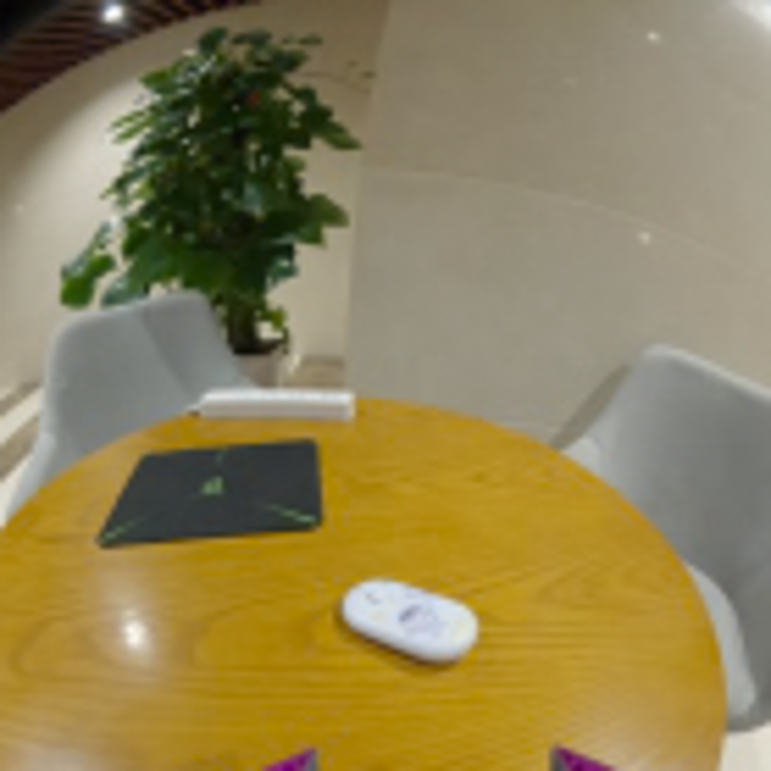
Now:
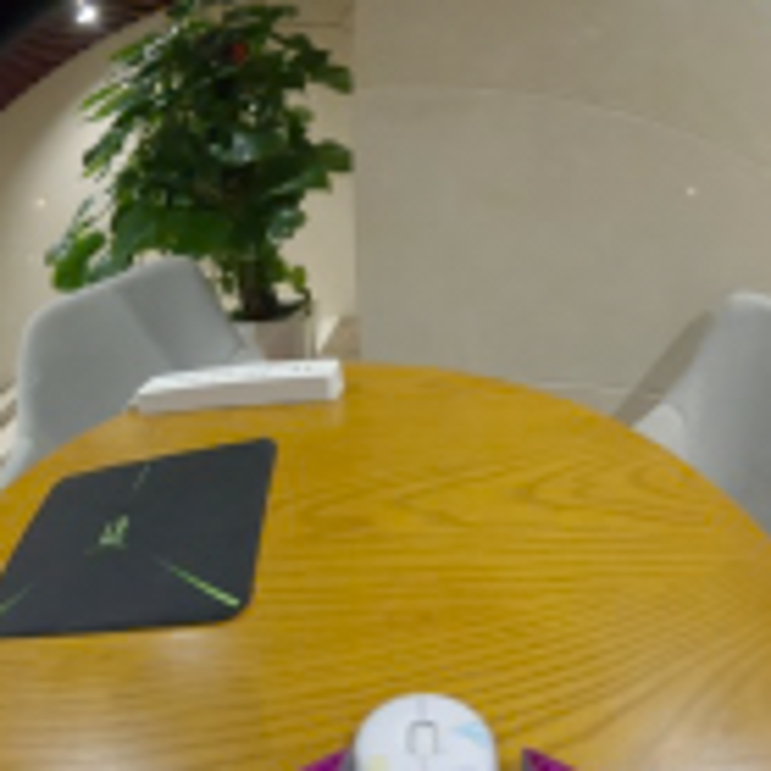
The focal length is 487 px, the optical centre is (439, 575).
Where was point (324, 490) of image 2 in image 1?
[356, 470]
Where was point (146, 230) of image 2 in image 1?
[162, 262]
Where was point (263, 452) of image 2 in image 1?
[309, 446]
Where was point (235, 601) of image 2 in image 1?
[314, 521]
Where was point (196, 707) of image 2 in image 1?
[300, 567]
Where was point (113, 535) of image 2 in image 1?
[213, 487]
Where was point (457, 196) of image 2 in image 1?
[432, 267]
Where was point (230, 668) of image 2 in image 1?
[317, 550]
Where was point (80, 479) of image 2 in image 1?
[163, 456]
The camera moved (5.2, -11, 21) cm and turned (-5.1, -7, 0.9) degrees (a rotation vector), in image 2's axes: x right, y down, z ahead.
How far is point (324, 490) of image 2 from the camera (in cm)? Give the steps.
Same point in image 1: (356, 470)
Lens distortion: small
With the camera's turn undone = (356, 470) rotated by (5.1, 7, -0.9) degrees = (413, 426)
Parallax in x = 413 − 324 = 89 px
Pixels from centre = 413 − 439 = -26 px
Depth = (focal length × move right − pixels from centre × move ahead) / parallax = (487 × 5.2 − (-26) × 21) / 89 = (2532.4 − (-546)) / 89 = 3078.4 / 89 = 34.6 cm
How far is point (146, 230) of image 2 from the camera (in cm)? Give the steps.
Same point in image 1: (162, 262)
Lens distortion: too large to triangulate
Depth ≈ 83.0 cm
